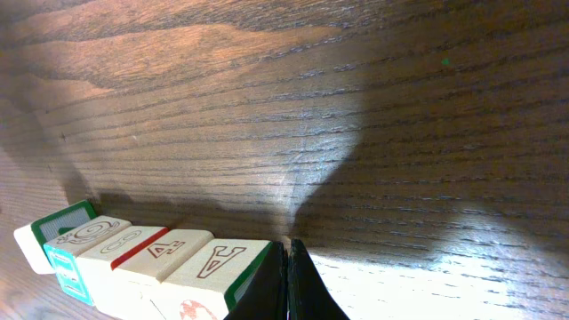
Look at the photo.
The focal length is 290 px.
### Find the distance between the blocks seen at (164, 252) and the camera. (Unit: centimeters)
about 11.4 cm

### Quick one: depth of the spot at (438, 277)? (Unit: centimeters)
about 8.1 cm

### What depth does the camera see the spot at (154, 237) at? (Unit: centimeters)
about 13.0 cm

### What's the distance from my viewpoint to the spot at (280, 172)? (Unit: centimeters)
about 9.6 cm

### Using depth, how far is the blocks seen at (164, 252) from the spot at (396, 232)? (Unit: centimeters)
about 8.6 cm

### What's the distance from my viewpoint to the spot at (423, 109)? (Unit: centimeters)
about 7.0 cm

